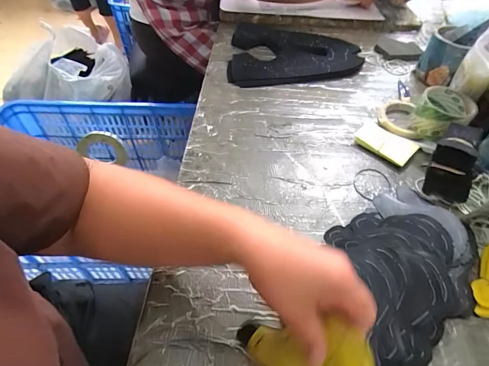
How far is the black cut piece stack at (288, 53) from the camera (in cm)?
74.8
